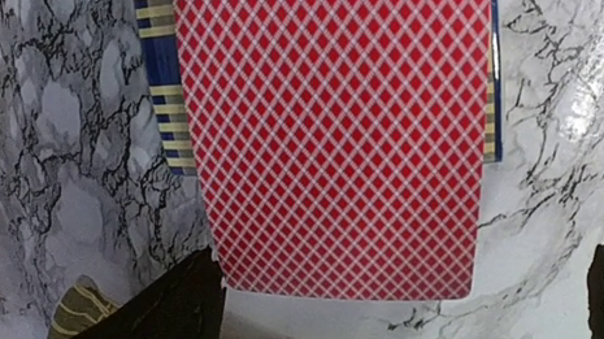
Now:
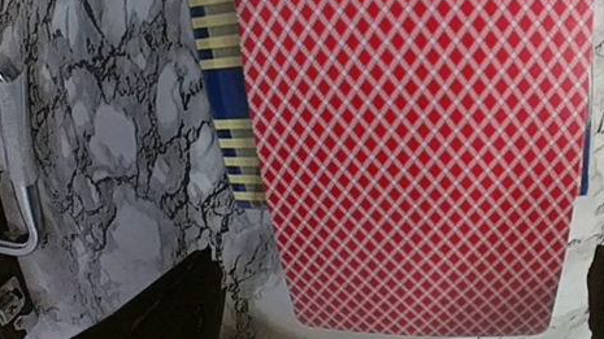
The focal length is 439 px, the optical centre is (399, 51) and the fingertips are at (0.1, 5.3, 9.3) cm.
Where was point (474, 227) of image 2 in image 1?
[396, 192]
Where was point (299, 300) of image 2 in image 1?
[236, 270]
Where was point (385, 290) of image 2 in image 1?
[315, 257]
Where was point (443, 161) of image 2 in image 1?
[364, 126]
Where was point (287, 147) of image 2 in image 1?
[222, 113]
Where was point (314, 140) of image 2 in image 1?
[247, 106]
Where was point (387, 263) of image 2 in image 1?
[316, 228]
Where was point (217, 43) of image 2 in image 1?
[155, 12]
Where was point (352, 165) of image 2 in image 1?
[281, 130]
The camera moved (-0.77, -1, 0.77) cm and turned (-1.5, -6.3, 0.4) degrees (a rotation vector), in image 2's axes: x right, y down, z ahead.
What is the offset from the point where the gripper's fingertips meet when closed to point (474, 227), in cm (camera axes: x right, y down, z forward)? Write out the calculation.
In image 1: (396, 192)
Lens distortion: too large to triangulate
Depth by eye ≈ 8.1 cm
Right of the camera ≈ 1.5 cm
Down from the camera ≈ 3.5 cm
From the fingertips = (right, down, depth) − fingertips = (1.5, 3.5, 8.1) − (0.1, 5.3, 9.3) = (1.4, -1.8, -1.2) cm
Between the fingers? no
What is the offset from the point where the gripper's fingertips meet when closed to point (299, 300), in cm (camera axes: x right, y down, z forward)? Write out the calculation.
In image 1: (236, 270)
Lens distortion: too large to triangulate
Depth by eye ≈ 9.3 cm
Right of the camera ≈ -2.4 cm
Down from the camera ≈ 6.0 cm
From the fingertips = (right, down, depth) − fingertips = (-2.4, 6.0, 9.3) − (0.1, 5.3, 9.3) = (-2.5, 0.7, 0.0) cm
Between the fingers? maybe
